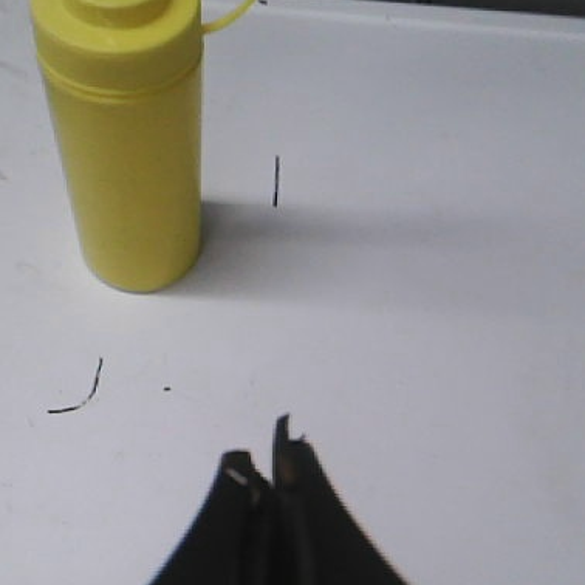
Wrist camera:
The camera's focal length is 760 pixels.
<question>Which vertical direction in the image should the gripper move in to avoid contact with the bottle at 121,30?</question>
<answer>Down.</answer>
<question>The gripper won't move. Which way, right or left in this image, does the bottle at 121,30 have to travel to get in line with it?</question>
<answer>Right.</answer>
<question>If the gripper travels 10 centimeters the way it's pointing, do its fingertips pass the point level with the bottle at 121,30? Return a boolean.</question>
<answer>False</answer>
